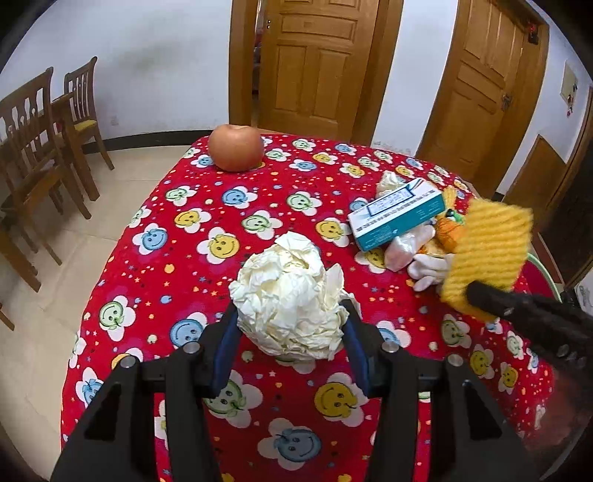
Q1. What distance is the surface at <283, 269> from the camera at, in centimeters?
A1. 9.7 cm

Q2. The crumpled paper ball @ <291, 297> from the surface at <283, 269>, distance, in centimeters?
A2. 1.3 cm

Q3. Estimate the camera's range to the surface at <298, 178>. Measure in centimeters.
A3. 28.4 cm

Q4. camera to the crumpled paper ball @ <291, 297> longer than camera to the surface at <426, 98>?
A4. No

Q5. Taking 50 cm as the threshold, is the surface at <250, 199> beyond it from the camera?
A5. No

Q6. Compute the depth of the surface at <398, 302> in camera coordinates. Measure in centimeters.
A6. 17.8 cm

